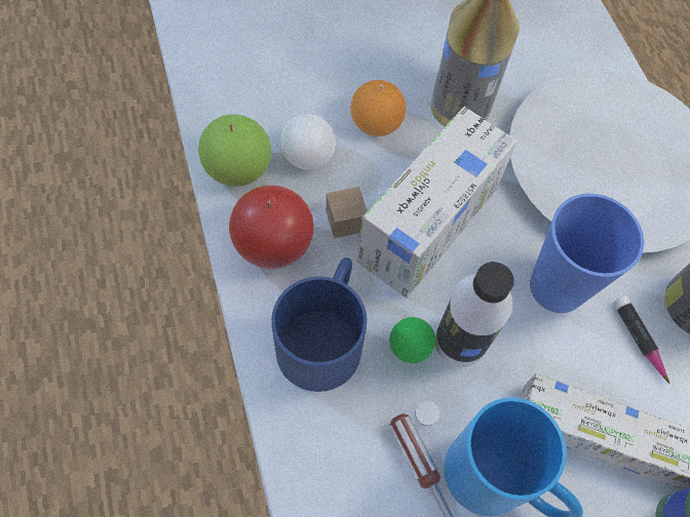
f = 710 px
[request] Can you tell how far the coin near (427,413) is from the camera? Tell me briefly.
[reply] Roughly 64.8 cm.
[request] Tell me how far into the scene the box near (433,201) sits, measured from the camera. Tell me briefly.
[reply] 64.1 cm, roughly.
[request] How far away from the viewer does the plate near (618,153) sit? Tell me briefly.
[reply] It's roughly 78.3 cm from the lens.
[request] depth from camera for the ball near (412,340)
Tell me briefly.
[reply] 63.7 cm, roughly.
